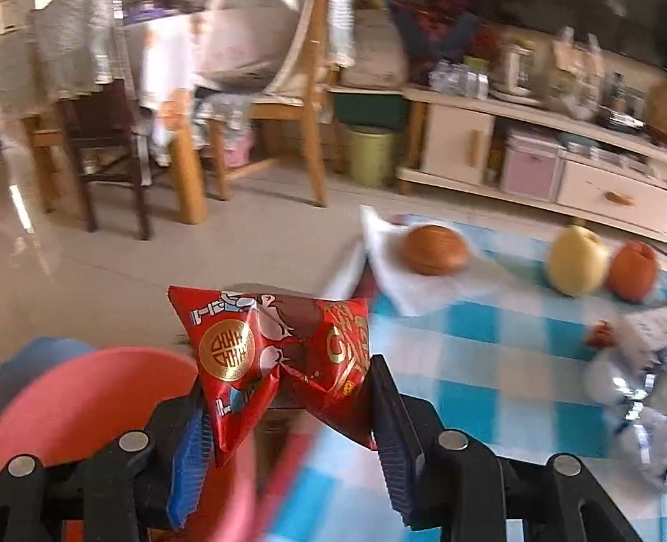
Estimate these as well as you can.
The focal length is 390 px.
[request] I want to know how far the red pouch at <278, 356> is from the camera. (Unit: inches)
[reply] The red pouch at <278, 356> sits about 4.1 in away.
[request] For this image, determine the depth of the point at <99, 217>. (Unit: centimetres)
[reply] Somewhere near 150.2 cm.
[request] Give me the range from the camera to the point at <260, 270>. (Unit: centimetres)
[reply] That's 121.6 cm.
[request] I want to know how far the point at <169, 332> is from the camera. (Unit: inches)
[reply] Close to 39.3 in.
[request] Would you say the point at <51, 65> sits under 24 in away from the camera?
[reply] No
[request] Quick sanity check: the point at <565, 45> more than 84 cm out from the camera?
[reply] Yes
